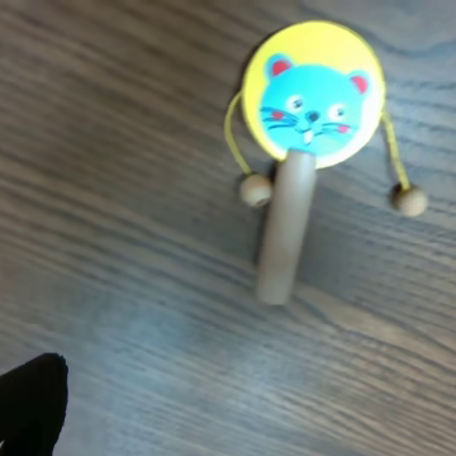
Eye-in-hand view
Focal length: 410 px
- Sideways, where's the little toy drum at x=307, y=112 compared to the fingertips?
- It comes to 1.4 centimetres right.
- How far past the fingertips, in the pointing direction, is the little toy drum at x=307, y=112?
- 7.8 centimetres ahead.
